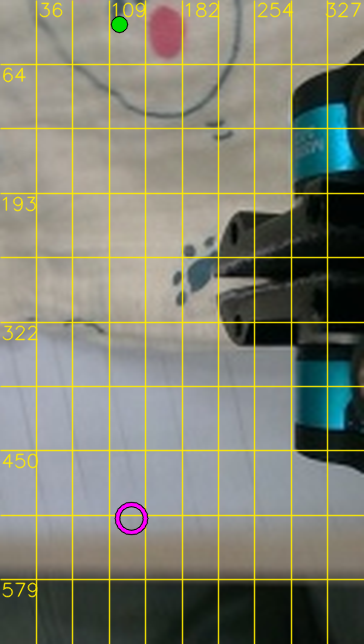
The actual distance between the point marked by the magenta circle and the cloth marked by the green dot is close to 5.1 inches.
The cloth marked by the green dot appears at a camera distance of 6.3 inches.
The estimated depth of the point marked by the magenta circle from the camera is 7.0 inches.
